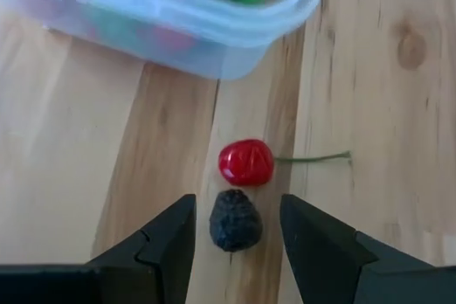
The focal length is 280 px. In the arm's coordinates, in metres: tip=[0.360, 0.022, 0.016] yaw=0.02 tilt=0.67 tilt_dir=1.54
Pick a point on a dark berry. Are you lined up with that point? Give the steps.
Dark berry: at (235, 219)
Spot straight below the gripper: (240, 213)
Gap right in the picture: about -0.002 m
Gap up in the picture: about -0.002 m
Picture right, in the arm's axes = (cos(yaw), sin(yaw)) = (cos(0.02), sin(0.02)) = (1.000, 0.020)
Picture up, in the arm's axes = (-sin(yaw), cos(yaw)) = (-0.020, 1.000)
Move = gap right * picture right + gap up * picture up = -0.002 * (1.000, 0.020) + (-0.002) * (-0.020, 1.000) = (-0.002, -0.002) m
New position = tip + move = (0.360, 0.022) + (-0.002, -0.002) = (0.358, 0.020) m
Distance to move = sqrt((-0.002)^2 + (-0.002)^2) = 0.003 m
Lined up (within 0.02 m)? 0.003 < 0.02, so yes
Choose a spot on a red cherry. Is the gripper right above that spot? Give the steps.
Red cherry: at (246, 163)
Spot straight below the gripper: (240, 213)
Gap right in the picture: about 0.003 m
Gap up in the picture: about 0.022 m
Picture right, in the arm's axes = (cos(yaw), sin(yaw)) = (cos(0.02), sin(0.02)) = (1.000, 0.020)
Picture up, in the arm's axes = (-sin(yaw), cos(yaw)) = (-0.020, 1.000)
Move = gap right * picture right + gap up * picture up = 0.003 * (1.000, 0.020) + 0.022 * (-0.020, 1.000) = (0.003, 0.022) m
New position = tip + move = (0.360, 0.022) + (0.003, 0.022) = (0.363, 0.044) m
Distance to move = sqrt(0.003^2 + 0.022^2) = 0.022 m
Lined up (within 0.02 m)? 0.022 >= 0.02, so no
